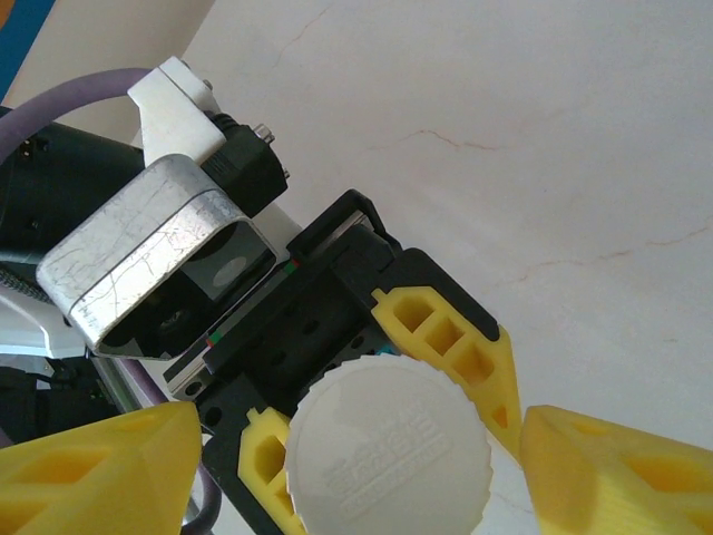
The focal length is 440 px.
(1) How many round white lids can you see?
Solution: One
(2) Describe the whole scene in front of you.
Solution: Another robot gripper with yellow fingers is holding something topped by a round white lid with a ribbed edge. A silver camera-like housing, black parts and purple cables are attached to that arm, and a pale surface with thin brownish veins lies behind it. The tips of your own yellow fingers show at the lower left and right.
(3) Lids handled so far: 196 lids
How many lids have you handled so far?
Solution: 196 lids
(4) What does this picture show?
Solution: It shows a robot gripper with yellow fingers holding an object with a round white lid, seen between two more yellow fingers against a pale veined surface.
